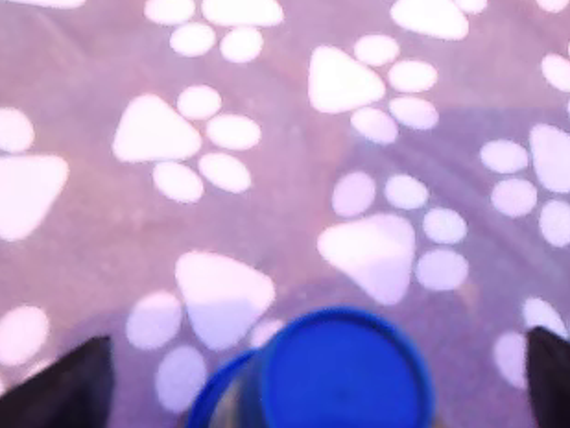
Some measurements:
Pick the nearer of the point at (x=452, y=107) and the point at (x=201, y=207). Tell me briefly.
The point at (x=201, y=207), I think.
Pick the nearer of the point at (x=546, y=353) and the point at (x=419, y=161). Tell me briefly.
The point at (x=546, y=353), I think.
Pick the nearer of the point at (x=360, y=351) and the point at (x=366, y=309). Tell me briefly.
The point at (x=360, y=351), I think.
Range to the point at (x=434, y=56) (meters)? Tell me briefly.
Somewhere near 0.205 metres.
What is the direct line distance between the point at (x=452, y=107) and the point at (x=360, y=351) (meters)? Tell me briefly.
approx 0.097 metres
